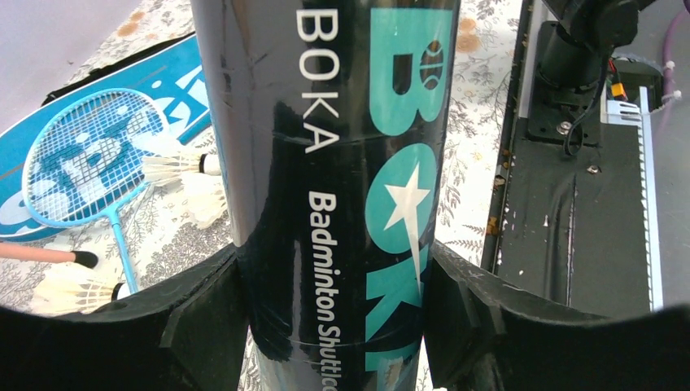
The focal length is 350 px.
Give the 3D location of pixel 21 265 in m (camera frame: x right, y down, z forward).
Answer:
(-0.390, 0.080, 0.415)

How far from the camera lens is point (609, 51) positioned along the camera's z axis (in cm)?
33.4

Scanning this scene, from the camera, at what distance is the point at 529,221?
338mm

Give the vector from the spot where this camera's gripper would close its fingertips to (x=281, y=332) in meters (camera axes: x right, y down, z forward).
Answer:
(-0.016, 0.019, -0.052)

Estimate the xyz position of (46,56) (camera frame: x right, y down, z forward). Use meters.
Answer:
(-0.498, -0.237, 0.575)

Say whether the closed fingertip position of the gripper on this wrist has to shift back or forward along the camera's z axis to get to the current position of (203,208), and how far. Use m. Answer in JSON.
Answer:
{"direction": "forward", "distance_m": 0.215}

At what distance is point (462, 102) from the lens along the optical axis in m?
0.43

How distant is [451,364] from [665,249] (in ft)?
1.06

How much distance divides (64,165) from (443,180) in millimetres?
492

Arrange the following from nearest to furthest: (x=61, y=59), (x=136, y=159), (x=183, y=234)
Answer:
(x=183, y=234), (x=136, y=159), (x=61, y=59)

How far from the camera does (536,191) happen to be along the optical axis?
35.2 cm

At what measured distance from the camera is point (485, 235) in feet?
1.12

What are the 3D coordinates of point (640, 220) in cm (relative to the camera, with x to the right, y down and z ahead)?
(27.1, 1.9, 31.8)

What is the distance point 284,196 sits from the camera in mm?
77

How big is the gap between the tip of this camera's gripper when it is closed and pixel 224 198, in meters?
0.27

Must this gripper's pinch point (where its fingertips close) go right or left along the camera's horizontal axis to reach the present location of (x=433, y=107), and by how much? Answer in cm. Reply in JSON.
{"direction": "right", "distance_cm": 2.1}

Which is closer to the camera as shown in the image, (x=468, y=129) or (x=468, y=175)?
(x=468, y=175)

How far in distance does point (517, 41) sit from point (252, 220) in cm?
50.3

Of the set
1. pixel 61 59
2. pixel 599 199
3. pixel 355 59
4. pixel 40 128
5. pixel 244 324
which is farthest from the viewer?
pixel 61 59

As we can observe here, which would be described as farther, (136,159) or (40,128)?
(40,128)

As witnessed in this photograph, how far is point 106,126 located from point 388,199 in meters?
0.55

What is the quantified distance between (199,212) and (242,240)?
29.9 centimetres

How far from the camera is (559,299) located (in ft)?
0.98

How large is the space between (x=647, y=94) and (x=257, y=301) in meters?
0.49

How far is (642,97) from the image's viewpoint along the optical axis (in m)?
0.39

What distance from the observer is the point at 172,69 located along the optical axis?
1.773ft

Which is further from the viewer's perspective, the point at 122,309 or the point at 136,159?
the point at 136,159
